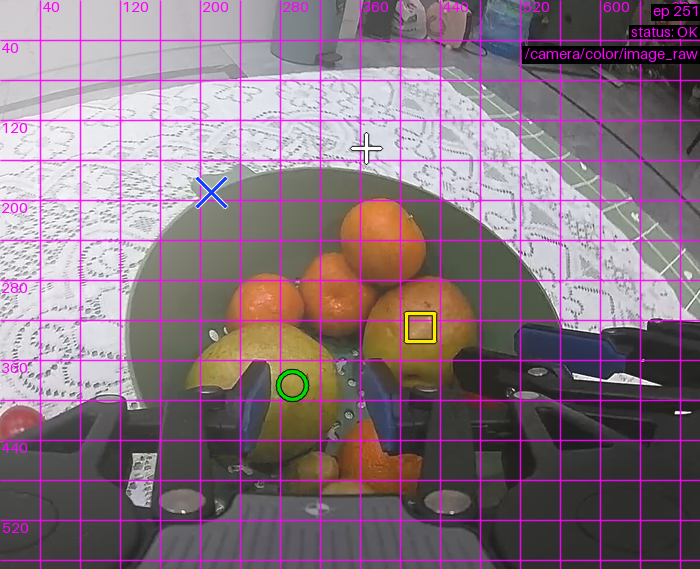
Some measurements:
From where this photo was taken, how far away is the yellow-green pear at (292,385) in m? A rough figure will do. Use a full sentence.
Along the camera's viewing axis, the yellow-green pear at (292,385) is 0.18 metres out.

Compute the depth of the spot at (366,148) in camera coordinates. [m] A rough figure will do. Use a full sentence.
By my estimate, the spot at (366,148) is 0.42 metres from the camera.

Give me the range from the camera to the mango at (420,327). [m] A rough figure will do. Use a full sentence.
The distance from the camera to the mango at (420,327) comes out to 0.22 metres.

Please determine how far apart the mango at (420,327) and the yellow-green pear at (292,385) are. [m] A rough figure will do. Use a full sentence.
The distance from the mango at (420,327) to the yellow-green pear at (292,385) is 0.07 metres.

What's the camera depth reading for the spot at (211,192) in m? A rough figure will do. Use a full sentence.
From the lens, the spot at (211,192) is about 0.21 metres away.

